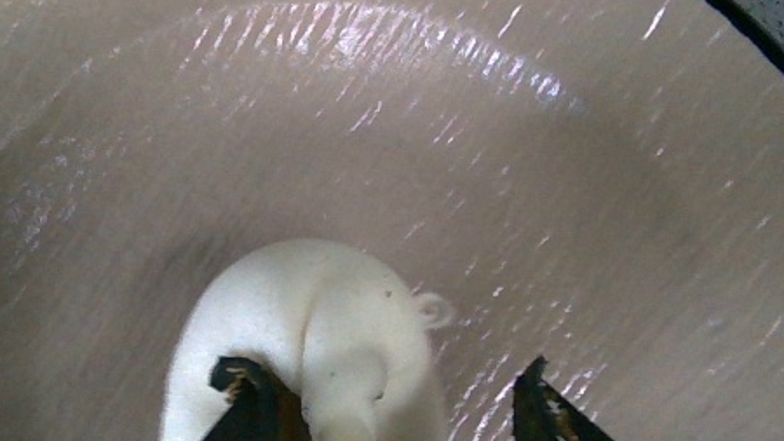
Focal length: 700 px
**Question:** Q: lateral offset of the plate @ <466, 119> from the end effector's fingertips. (in cm) Tell me briefly.
**Answer:** That's 2.0 cm right.

**Question:** Could you tell me how far to the left or right the bun @ <361, 400> is from the fingers? (in cm) Tell me briefly.
**Answer:** My estimate is 0.4 cm left.

**Question:** Does the robot need to move its hand up or down, as its camera sees things, to point at the plate @ <466, 119>? Tell me briefly.
**Answer:** Up, in the camera frame.

**Question:** Measured only along the gripper's pointing direction, how far away from the fingertips is the plate @ <466, 119>? (in cm) Tell me briefly.
**Answer:** Roughly 5.9 cm ahead of the tips.

